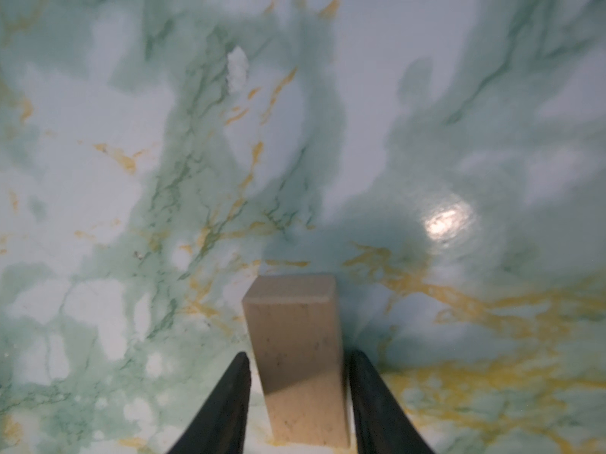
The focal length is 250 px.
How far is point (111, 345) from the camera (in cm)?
12.1
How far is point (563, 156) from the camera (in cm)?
6.3
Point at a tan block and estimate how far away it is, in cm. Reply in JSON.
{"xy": [291, 306], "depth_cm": 7.4}
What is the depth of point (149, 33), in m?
0.076
